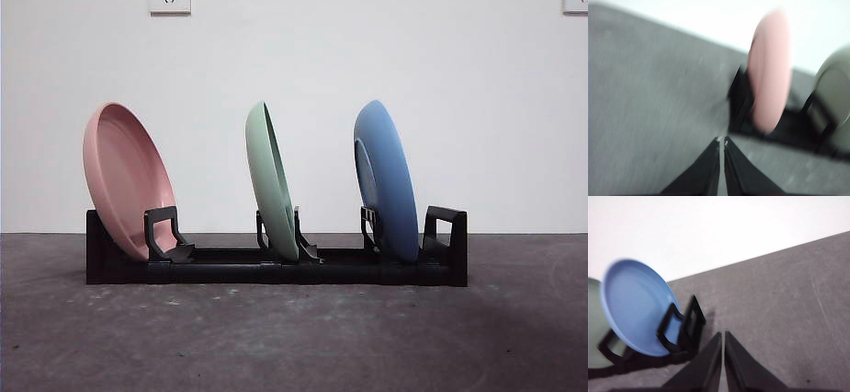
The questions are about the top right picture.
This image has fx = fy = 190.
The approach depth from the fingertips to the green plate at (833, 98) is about 0.233 m.
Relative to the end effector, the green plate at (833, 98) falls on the right.
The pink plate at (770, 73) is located 0.160 m from the end effector's fingertips.
